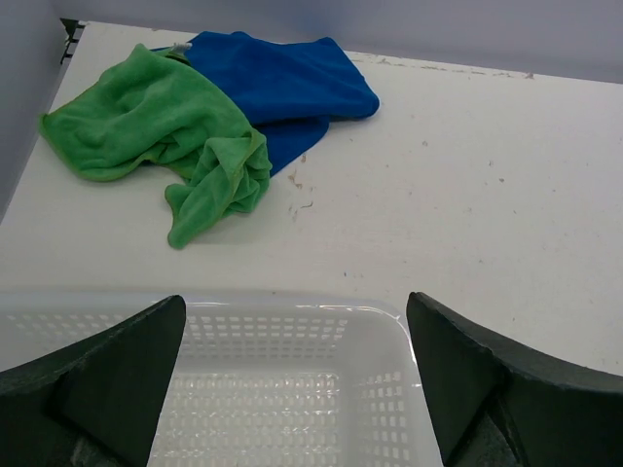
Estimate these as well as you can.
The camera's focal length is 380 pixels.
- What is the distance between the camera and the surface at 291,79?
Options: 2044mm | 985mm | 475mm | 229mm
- 475mm
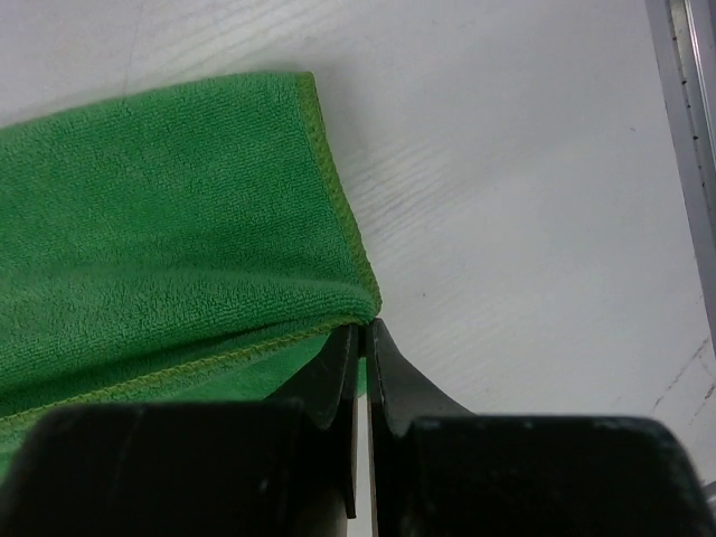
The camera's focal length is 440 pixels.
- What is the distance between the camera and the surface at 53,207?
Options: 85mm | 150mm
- 150mm
